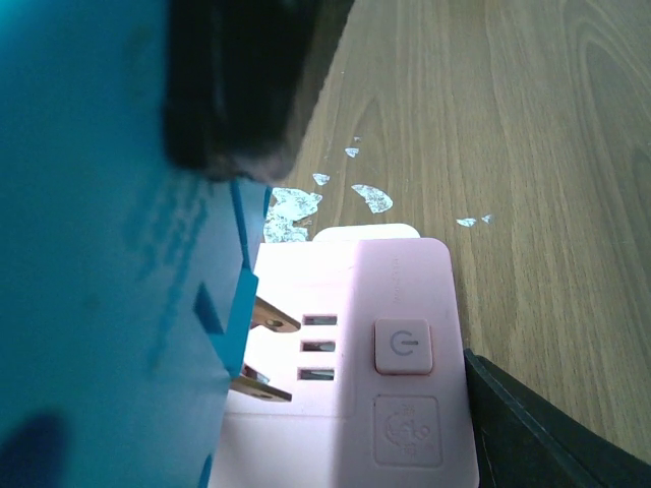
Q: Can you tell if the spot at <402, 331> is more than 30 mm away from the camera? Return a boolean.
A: true
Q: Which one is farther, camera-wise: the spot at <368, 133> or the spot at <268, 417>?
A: the spot at <368, 133>
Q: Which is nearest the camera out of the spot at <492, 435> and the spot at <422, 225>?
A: the spot at <492, 435>
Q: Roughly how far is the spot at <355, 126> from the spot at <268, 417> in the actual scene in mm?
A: around 213 mm
